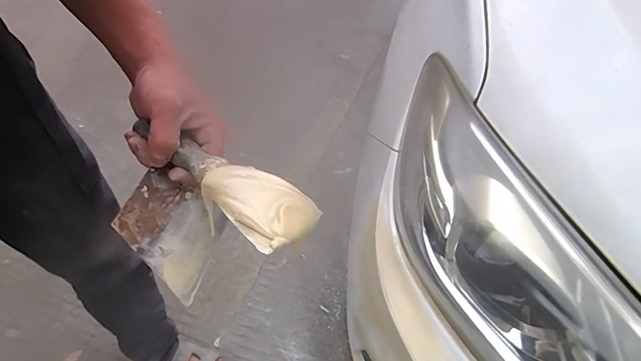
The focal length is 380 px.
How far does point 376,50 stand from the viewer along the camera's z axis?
2.22 meters

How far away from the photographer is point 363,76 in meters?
2.10

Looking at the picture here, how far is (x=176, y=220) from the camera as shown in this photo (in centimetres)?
33.9

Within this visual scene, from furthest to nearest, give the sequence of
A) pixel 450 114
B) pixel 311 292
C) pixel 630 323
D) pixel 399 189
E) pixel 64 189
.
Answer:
pixel 311 292 → pixel 64 189 → pixel 399 189 → pixel 450 114 → pixel 630 323

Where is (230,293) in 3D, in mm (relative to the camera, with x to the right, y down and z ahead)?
(-254, 318, 1064)

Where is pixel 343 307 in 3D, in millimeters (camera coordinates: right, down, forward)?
(62, 348, 1040)

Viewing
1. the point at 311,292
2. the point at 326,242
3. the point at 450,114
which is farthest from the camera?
the point at 326,242

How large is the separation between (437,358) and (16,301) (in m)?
1.16

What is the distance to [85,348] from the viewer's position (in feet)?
3.08

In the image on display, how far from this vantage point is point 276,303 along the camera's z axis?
1.04 metres

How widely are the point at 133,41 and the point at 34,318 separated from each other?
100.2cm

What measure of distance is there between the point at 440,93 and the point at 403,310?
10.00 inches

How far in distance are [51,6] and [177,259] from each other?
187.5cm

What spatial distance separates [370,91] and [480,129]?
1622 millimetres

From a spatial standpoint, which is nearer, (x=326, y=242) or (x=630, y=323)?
(x=630, y=323)

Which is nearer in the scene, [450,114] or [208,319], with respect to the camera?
[450,114]

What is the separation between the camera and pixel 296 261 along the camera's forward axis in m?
1.14

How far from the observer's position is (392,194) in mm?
479

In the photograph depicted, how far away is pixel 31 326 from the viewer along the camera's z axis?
3.251ft

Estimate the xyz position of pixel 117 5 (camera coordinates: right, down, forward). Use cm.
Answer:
(-19.1, -16.4, 35.5)

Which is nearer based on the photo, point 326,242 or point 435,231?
point 435,231

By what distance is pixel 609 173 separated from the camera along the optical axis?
0.75 meters

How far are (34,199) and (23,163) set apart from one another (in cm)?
6.0
